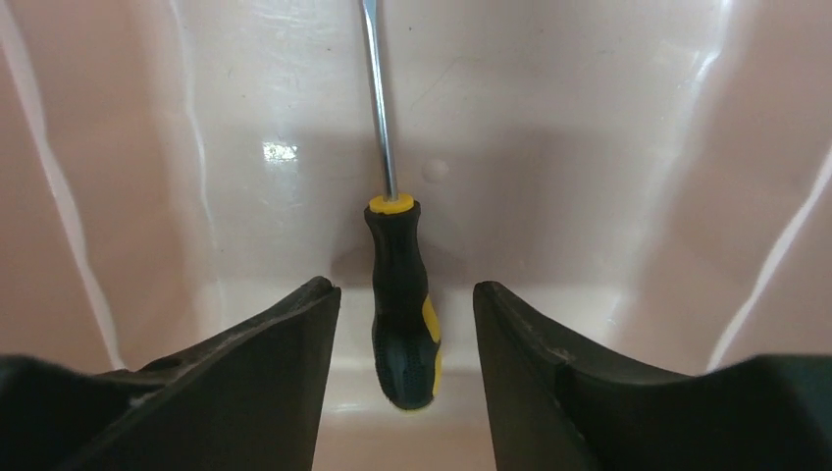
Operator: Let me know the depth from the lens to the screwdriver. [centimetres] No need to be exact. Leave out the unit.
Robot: 14
